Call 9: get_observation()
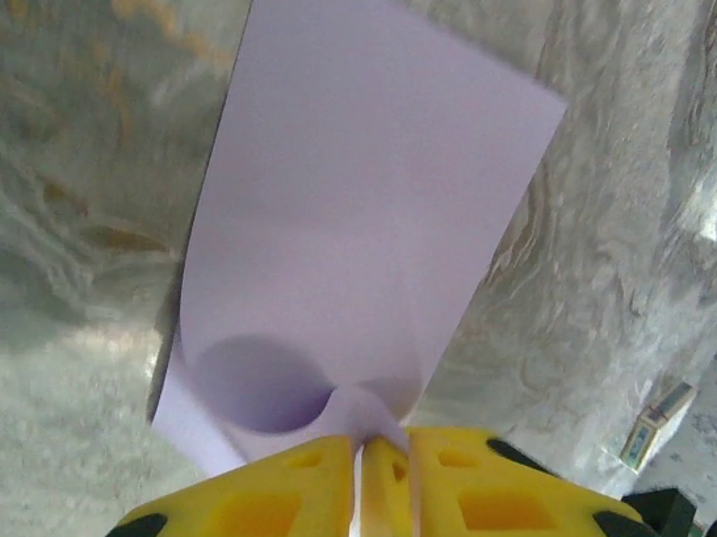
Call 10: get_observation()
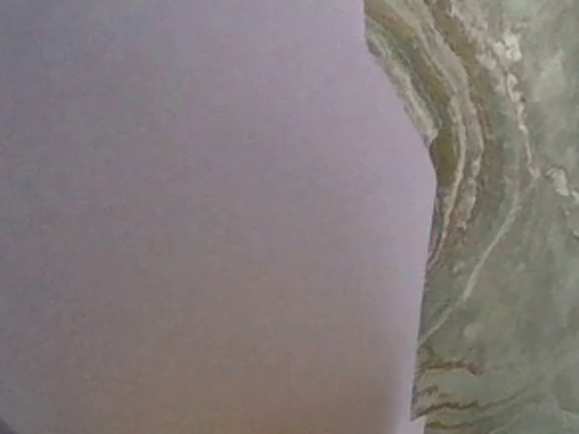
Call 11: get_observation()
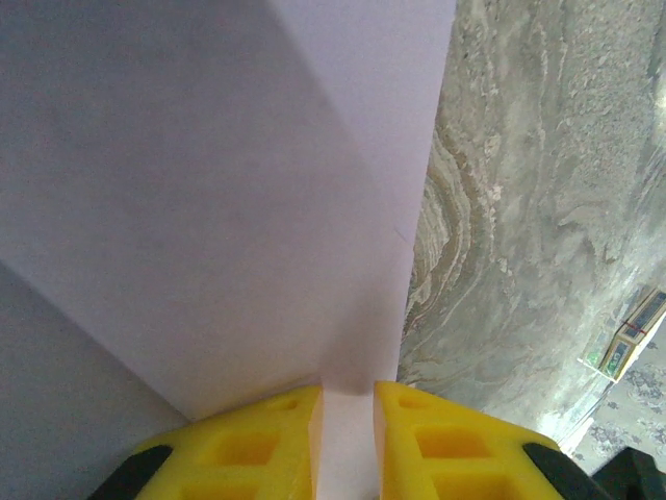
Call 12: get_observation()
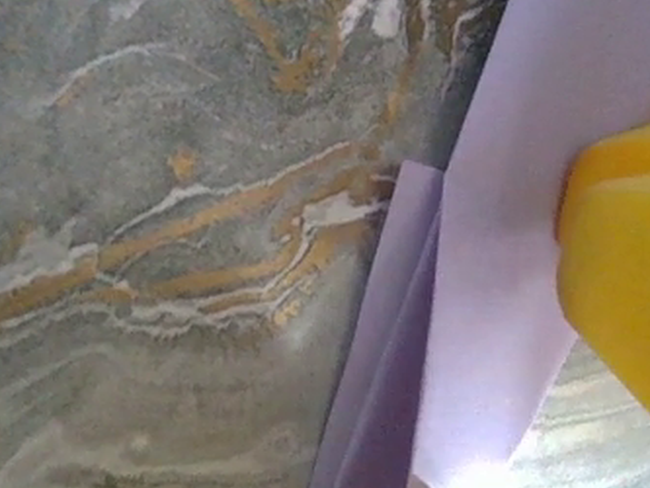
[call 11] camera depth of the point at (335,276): 7.8 cm.
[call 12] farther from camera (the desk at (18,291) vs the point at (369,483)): The point at (369,483).
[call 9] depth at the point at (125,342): 10.2 cm.
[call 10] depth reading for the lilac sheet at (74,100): 7.1 cm.
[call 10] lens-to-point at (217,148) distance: 8.2 cm.
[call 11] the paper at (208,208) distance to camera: 5.5 cm.
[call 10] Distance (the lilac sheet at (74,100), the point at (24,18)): 0.8 cm.
